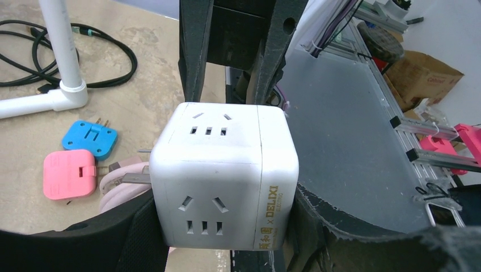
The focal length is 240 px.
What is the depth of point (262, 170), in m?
0.089
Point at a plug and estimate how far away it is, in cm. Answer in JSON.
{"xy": [89, 136], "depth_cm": 36.8}
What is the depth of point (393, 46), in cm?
149.9
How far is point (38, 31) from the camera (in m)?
0.447
